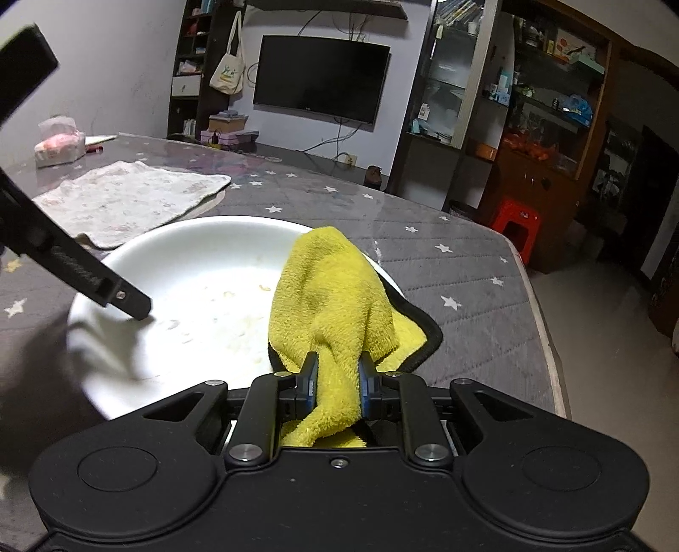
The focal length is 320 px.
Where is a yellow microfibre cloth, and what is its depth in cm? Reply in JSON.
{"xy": [331, 307], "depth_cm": 14.7}
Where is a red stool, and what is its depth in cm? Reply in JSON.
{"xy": [514, 221], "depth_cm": 174.5}
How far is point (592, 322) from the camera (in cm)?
172.7
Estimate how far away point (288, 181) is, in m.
0.533
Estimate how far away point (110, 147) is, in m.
0.614
